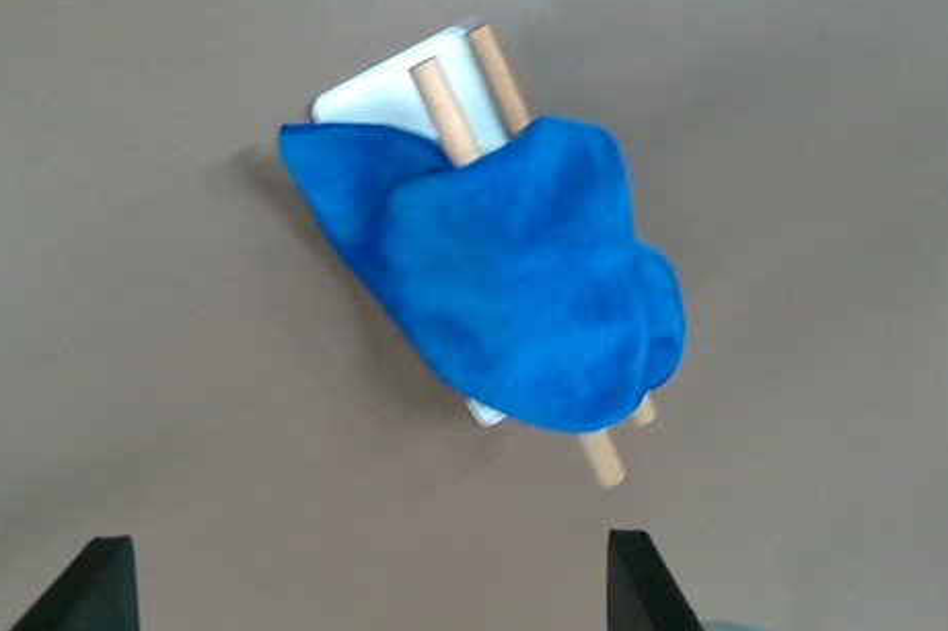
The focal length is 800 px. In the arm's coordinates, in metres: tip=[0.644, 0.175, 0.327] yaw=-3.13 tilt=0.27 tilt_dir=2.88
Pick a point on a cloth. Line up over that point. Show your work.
Cloth: at (504, 260)
Going straight down, the gripper lands at: (268, 270)
Gap right in the image ~ 0.098 m
Gap up in the image ~ 0.023 m
Image right, in the arm's axes = (cos(yaw), sin(yaw)) = (cos(-3.13), sin(-3.13)) = (-1.000, -0.012)
Image up, in the arm's axes = (-sin(yaw), cos(yaw)) = (0.012, -1.000)
Move = gap right * image right + gap up * image up = 0.098 * (-1.000, -0.012) + 0.023 * (0.012, -1.000) = (-0.098, -0.024) m
Target = tip + move = (0.644, 0.175) + (-0.098, -0.024) = (0.546, 0.151) m
Length of the move = sqrt((-0.098)**2 + (-0.024)**2) = 0.101 m
Lined up before the move (within 0.02 m)? 0.101 >= 0.02, so no
